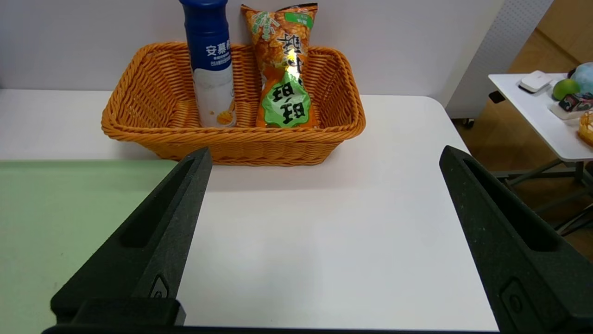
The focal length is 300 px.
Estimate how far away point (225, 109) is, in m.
0.388
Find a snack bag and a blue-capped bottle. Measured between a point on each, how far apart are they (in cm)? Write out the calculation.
Snack bag: pixel (279, 28), depth ≈ 37.6 cm
Blue-capped bottle: pixel (206, 24), depth ≈ 30.7 cm
Difference across the image ≈ 7.5 cm
Depth difference = 37.6 - 30.7 = 6.9 cm
Distance = √(difference across the image² + depth difference²) = √(7.5² + 6.9²) = 10.2 cm
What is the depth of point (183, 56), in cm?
43.8
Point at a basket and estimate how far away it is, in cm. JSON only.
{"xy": [151, 118], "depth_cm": 40.2}
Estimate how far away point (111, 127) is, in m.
0.316
